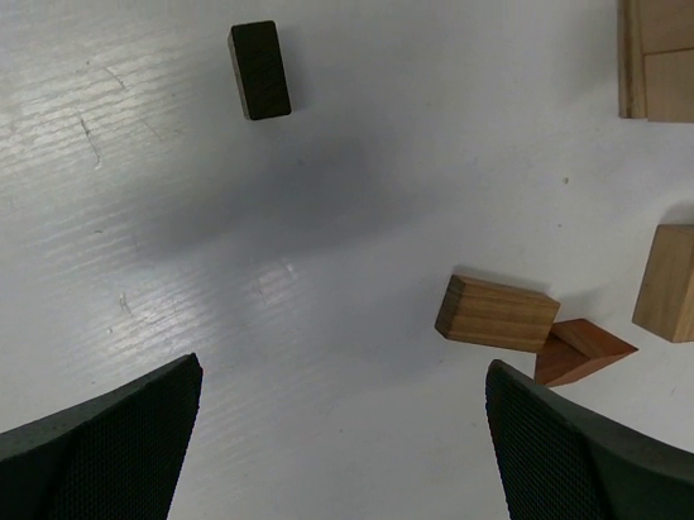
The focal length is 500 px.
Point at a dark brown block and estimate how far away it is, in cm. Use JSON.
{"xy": [261, 68], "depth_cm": 16.4}
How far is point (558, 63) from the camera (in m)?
0.222
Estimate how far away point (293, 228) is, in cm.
21.5
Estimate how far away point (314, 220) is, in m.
0.216
